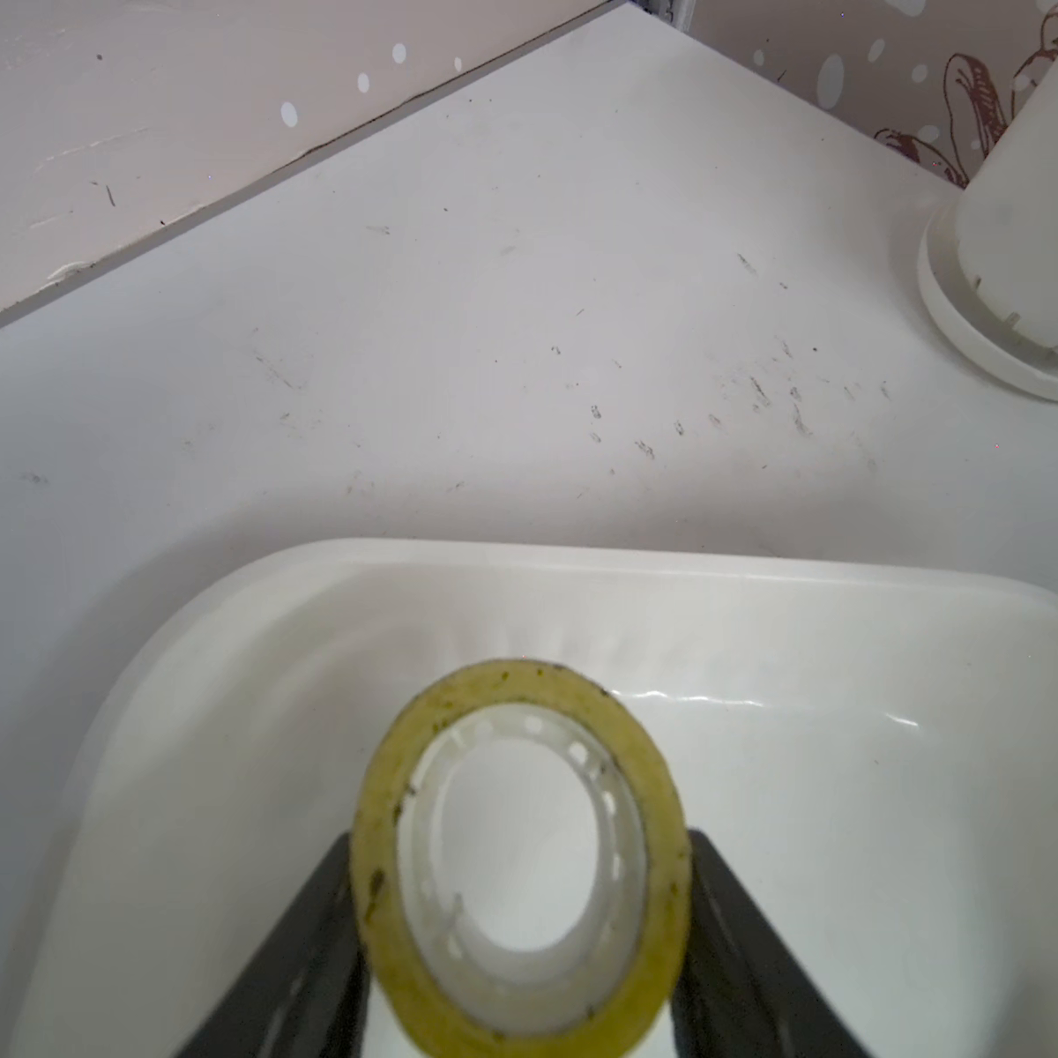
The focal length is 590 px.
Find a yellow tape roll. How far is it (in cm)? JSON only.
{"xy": [613, 1023], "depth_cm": 6.9}
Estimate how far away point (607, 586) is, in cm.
14.8
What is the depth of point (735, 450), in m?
0.238
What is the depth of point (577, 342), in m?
0.259
